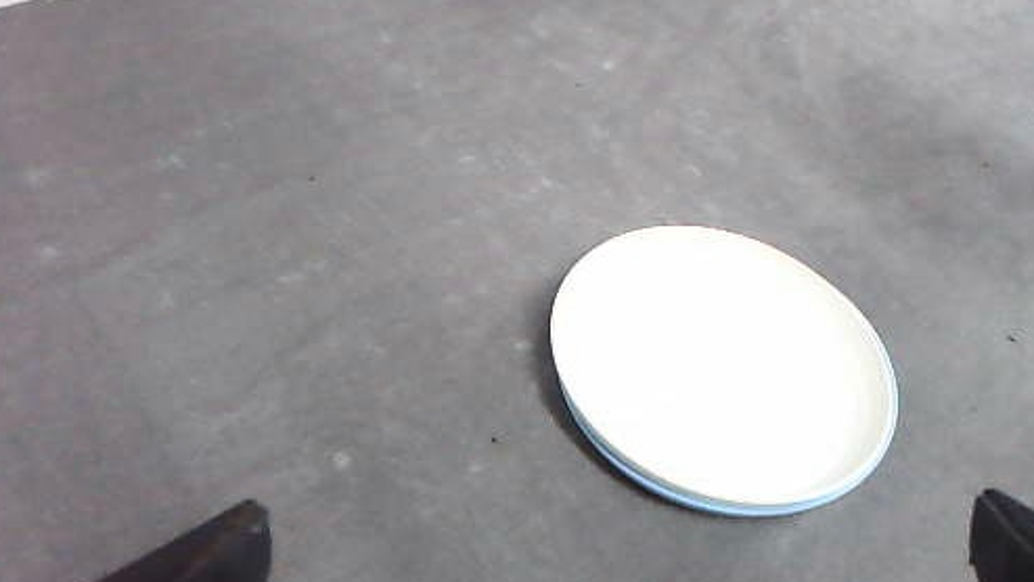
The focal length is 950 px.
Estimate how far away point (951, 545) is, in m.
0.52
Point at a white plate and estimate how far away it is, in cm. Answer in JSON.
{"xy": [723, 375], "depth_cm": 56.2}
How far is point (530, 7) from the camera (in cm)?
82.0
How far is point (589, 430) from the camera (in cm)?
51.6
